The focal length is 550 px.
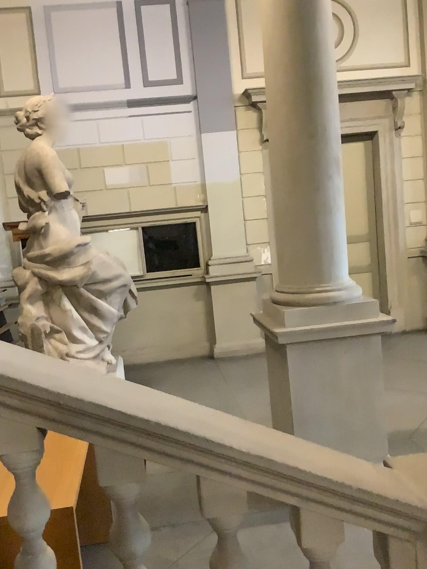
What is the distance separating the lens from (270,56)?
3.92 meters

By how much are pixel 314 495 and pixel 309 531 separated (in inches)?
6.3

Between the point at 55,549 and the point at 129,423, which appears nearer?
the point at 129,423

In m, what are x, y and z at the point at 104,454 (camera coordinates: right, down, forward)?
(-0.29, 0.46, 1.47)

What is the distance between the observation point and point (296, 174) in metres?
4.02

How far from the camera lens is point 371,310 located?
4.08 m

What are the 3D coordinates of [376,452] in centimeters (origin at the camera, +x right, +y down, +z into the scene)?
(124, 128, 421)

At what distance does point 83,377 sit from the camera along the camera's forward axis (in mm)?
1514

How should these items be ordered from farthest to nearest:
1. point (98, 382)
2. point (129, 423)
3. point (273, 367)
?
point (273, 367) > point (98, 382) > point (129, 423)

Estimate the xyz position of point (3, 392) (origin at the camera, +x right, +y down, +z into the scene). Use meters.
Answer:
(-0.53, 0.27, 1.37)

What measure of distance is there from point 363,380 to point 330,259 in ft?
3.10

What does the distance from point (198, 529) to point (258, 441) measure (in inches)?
104

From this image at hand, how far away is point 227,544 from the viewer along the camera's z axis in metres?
1.62

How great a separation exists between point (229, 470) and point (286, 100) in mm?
3091

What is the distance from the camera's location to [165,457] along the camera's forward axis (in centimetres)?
148

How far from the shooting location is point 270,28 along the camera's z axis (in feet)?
12.8

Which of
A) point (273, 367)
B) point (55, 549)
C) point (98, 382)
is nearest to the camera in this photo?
point (98, 382)

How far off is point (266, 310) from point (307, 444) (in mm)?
2460

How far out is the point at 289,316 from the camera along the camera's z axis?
13.0 ft

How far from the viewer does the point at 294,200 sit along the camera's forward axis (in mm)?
4055

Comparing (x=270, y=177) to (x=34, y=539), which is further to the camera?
(x=270, y=177)

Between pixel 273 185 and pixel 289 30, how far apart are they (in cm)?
108

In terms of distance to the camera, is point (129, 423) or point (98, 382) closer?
point (129, 423)
